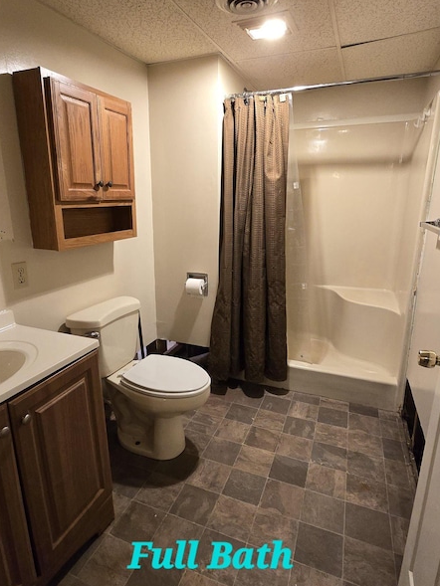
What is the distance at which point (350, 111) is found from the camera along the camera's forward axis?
8.87 feet

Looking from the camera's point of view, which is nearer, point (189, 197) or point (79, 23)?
point (79, 23)

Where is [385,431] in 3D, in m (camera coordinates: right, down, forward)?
(1.00, 0.83, 2.14)

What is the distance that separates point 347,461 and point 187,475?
86 cm

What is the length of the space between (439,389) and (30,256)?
1642 millimetres

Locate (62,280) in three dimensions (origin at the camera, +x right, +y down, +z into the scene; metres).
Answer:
(-0.80, -0.07, 1.72)

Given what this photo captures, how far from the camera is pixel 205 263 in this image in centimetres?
240

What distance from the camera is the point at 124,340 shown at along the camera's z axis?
1920mm

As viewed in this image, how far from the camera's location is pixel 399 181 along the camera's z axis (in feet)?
8.92

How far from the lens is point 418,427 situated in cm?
188

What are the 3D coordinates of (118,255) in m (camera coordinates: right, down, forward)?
(-0.63, -0.24, 2.12)

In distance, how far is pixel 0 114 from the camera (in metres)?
1.36

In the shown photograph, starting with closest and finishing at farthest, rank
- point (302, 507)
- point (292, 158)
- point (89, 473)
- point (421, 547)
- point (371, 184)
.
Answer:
point (421, 547), point (89, 473), point (302, 507), point (292, 158), point (371, 184)

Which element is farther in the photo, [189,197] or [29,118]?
[189,197]

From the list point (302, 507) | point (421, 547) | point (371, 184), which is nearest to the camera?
point (421, 547)

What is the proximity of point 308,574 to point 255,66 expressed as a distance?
2705mm

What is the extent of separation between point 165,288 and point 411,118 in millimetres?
2216

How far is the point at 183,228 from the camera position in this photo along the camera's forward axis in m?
2.38

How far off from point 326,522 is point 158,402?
0.91 meters

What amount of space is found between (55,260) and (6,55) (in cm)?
87

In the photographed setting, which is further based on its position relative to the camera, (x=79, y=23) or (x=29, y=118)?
(x=79, y=23)

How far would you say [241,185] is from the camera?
2242 millimetres

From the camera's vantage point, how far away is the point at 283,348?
2.43 meters
